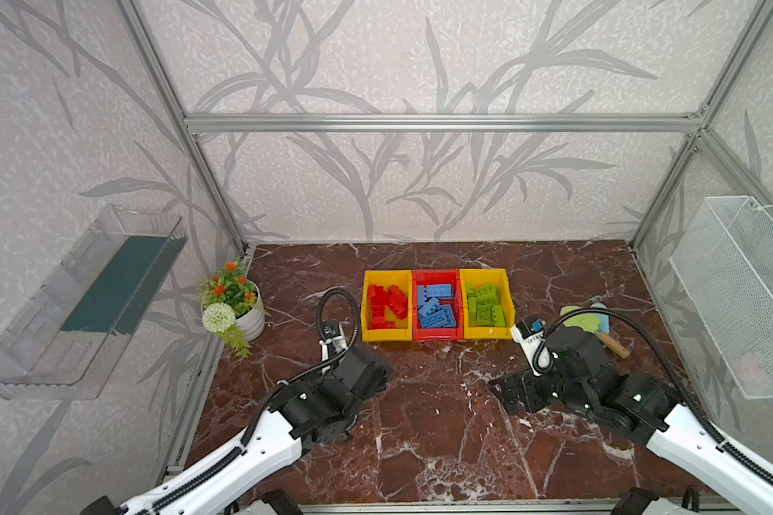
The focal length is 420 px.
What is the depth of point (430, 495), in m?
0.801
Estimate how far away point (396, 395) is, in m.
0.935
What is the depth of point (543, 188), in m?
1.138
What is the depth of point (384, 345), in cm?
101.3
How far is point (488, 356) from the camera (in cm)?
99.6
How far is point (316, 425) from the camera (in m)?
0.519
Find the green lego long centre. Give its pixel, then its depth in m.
(480, 313), 1.044 m
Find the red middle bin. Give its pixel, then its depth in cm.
(422, 278), 111.2 cm
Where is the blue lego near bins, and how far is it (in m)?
(432, 290), 1.085 m
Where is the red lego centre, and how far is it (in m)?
(380, 298), 1.040 m
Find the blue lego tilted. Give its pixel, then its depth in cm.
(434, 314), 103.3 cm
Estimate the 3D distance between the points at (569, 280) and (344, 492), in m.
0.776
